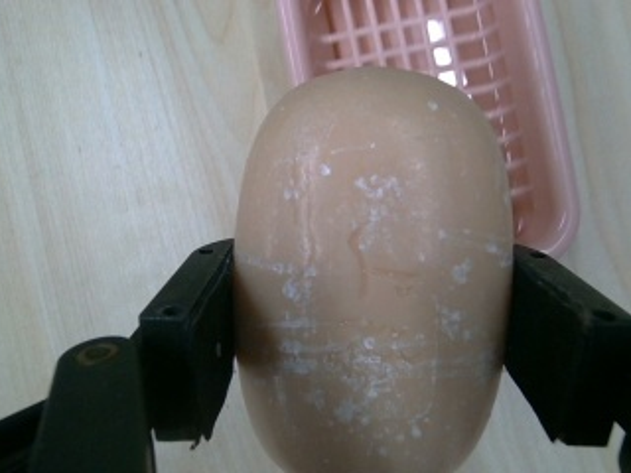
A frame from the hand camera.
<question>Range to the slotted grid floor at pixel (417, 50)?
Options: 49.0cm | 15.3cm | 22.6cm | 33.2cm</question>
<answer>15.3cm</answer>
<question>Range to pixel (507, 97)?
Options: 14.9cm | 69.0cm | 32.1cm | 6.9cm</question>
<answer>14.9cm</answer>
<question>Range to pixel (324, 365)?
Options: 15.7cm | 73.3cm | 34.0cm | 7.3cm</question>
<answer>7.3cm</answer>
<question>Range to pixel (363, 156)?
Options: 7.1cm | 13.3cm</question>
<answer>7.1cm</answer>
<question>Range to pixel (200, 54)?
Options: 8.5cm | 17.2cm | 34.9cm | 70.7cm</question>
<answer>17.2cm</answer>
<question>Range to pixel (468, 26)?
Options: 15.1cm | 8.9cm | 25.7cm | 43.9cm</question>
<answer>15.1cm</answer>
